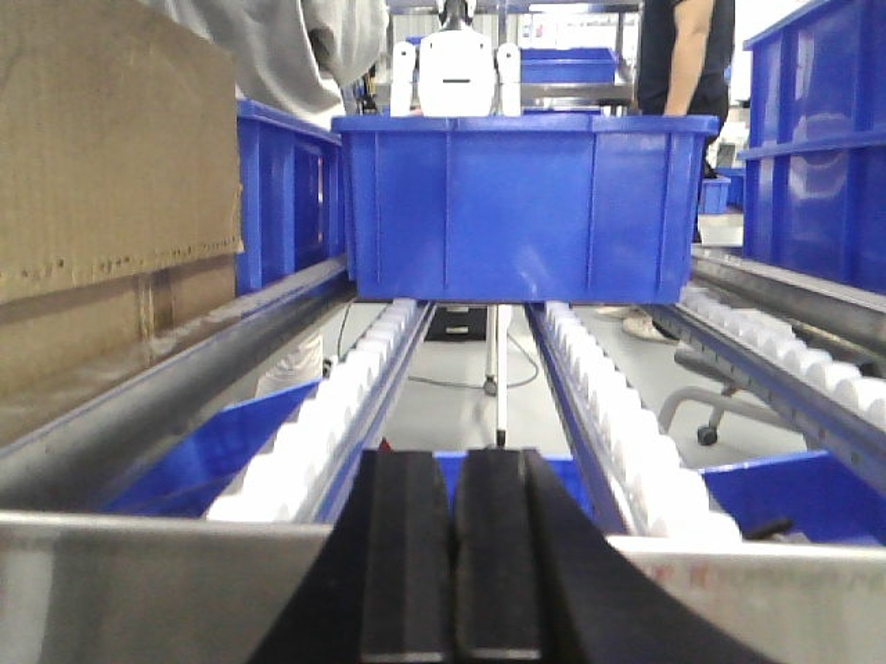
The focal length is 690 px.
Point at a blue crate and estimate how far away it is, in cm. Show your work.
Pixel: (532, 208)
Opposite edges: (345, 204), (697, 209)
Apparent size = √((697 − 345)² + (209 − 204)²) = 352 px
Real size ≈ 34.2 cm
Depth = focal length × real size / apparent size = 690 × 34.2 / 352 = 67.0 cm
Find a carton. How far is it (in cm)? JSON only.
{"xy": [112, 151], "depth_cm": 35.9}
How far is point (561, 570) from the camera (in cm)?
8.0
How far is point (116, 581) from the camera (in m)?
0.175
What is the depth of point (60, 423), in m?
0.294
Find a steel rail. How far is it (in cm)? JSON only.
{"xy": [137, 580], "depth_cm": 17.4}
